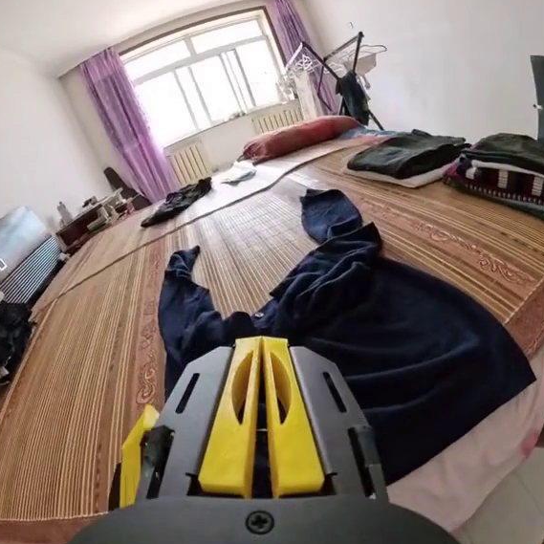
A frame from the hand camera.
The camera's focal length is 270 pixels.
Prompt: depth from camera for the surface at (430, 224)
Reply in plain English.
Response: About 563 millimeters.

Prompt: How much more depth does the surface at (299, 195) have than the surface at (355, 229)? Reply in plain English.
Response: 337 millimeters, approximately.

Prompt: Please tell me whether the surface at (404, 302) or the surface at (105, 312) is farther from the camera. Reply in plain English.
Response: The surface at (105, 312).

Prompt: Relative to the camera, is the surface at (149, 176) nearer than the surface at (424, 324)?
Response: No.

